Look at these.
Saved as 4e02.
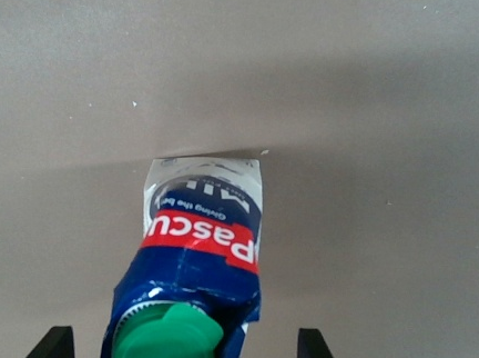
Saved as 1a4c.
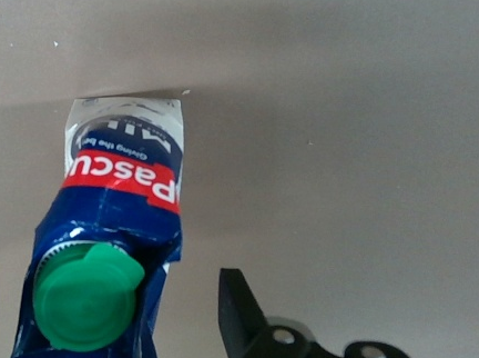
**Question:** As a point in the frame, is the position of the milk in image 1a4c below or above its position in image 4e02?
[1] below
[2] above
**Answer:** 2

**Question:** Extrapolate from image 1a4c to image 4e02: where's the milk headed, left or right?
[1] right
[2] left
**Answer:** 1

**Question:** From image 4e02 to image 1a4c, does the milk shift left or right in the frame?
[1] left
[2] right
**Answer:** 1

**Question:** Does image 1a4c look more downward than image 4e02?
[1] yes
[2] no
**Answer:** 1

